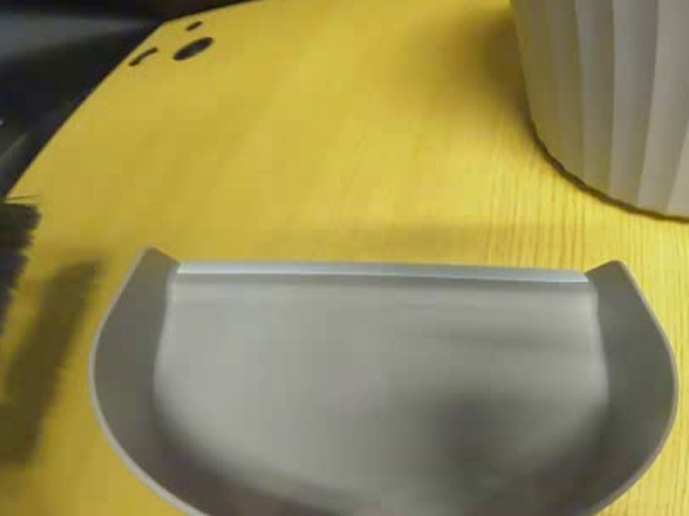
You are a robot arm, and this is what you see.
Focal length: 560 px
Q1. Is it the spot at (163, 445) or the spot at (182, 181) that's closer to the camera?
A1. The closer one is the spot at (163, 445).

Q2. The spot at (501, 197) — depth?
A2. I'd estimate 0.313 m.

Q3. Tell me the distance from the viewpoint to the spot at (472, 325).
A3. It's 0.167 m away.

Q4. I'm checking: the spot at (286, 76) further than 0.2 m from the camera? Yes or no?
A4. yes

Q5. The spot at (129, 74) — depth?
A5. Roughly 0.624 m.

